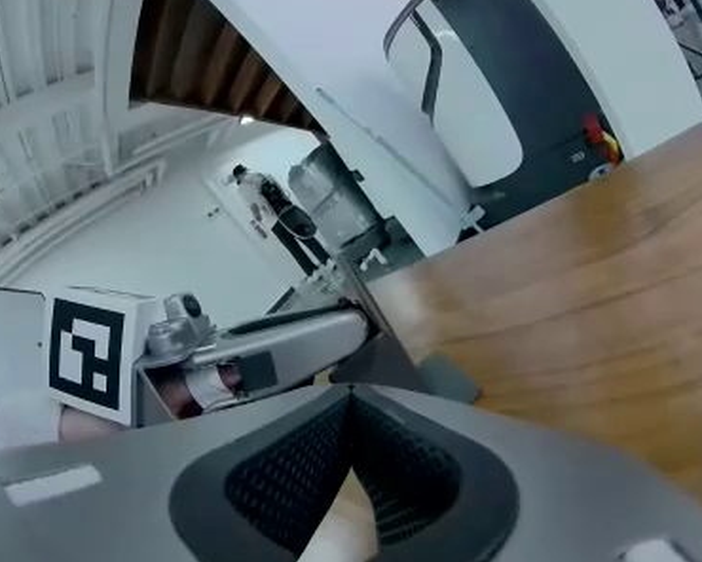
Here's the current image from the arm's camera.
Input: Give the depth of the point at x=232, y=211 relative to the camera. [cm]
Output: About 350.2 centimeters
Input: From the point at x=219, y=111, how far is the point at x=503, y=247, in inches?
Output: About 109.4 inches
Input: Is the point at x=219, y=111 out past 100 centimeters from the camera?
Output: Yes
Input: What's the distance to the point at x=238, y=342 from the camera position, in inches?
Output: About 6.1 inches
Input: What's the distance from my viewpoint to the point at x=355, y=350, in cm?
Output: About 17.7 centimeters
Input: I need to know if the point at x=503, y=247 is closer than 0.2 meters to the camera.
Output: No
